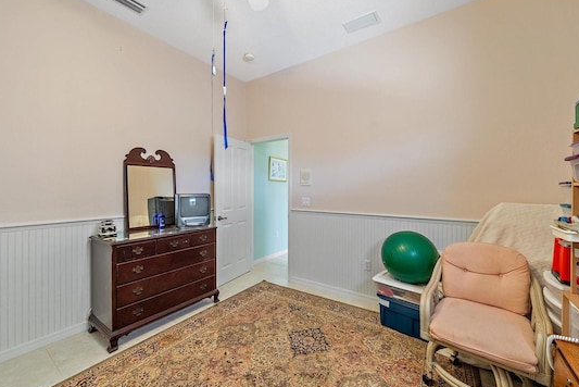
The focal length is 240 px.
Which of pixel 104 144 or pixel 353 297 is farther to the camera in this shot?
pixel 353 297

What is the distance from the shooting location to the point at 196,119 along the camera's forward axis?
3.28 meters

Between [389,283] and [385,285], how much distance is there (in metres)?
0.05

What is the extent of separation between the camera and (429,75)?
2.57 metres

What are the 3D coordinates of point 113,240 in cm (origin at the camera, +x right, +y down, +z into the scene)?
(-153, 41, 211)

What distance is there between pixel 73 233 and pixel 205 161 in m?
1.64

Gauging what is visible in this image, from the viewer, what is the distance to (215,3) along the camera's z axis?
237 cm

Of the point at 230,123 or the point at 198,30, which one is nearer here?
the point at 198,30

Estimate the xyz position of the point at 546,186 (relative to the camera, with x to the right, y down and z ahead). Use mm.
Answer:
(2191, -62, 2076)

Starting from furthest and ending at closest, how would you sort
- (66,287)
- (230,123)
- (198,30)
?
(230,123) → (198,30) → (66,287)

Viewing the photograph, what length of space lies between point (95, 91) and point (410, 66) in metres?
3.29

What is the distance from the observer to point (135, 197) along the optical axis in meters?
2.67

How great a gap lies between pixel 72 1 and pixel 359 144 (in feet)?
10.5

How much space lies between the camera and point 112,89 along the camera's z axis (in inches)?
98.2

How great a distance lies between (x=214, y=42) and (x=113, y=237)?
247 cm

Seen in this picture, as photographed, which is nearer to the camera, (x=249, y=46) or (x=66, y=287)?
(x=66, y=287)

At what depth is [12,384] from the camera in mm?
1693

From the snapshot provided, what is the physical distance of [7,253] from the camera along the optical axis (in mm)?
1946

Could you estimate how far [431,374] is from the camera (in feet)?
5.47

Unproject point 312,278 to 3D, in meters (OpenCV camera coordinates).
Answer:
(0.31, 1.17, 3.37)

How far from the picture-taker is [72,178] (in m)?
2.25

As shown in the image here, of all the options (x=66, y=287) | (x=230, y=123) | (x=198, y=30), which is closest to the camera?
(x=66, y=287)

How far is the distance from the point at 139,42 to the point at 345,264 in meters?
3.56
